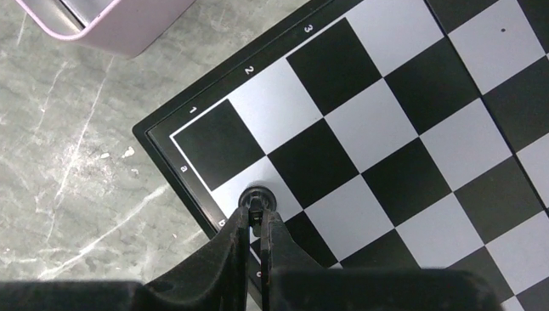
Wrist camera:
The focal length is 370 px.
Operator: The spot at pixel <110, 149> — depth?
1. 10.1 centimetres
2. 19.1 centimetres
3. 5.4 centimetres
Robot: 2
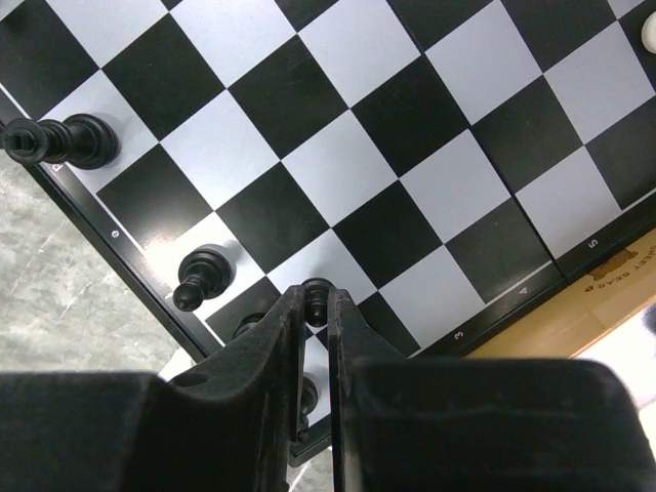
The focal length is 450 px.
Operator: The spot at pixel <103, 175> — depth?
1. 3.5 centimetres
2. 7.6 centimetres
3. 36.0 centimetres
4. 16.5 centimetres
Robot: 4
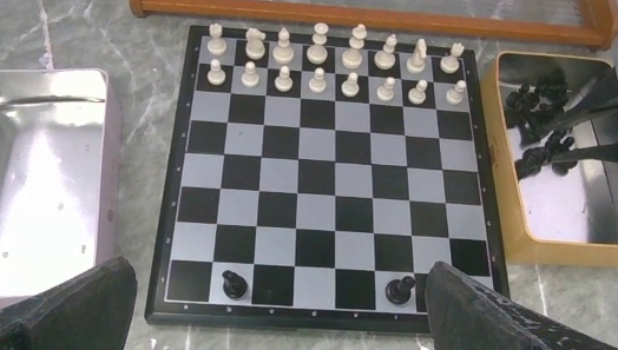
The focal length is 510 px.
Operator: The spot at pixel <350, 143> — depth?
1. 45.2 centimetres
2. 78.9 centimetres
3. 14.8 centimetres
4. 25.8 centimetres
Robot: 1
